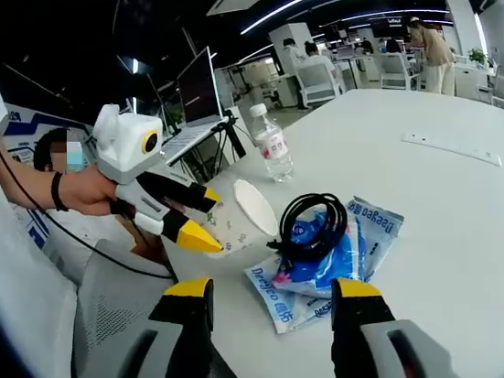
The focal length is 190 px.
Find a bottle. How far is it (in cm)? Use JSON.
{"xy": [267, 133], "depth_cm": 37.2}
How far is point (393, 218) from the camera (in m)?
0.218
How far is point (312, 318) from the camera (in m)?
0.181
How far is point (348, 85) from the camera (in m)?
3.116
